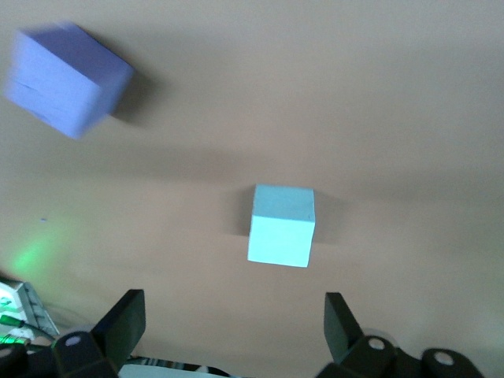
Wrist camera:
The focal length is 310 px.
I'm aiming for the blue block seen at 68,80: left or right from here? -> Left
What up/down adjustment of the end effector, in its own frame, centers it on the blue block seen at 68,80 in m? -> 0.140 metres up
Forward distance along the tool axis, fingertips to the blue block seen at 68,80 in m? -> 0.074 metres
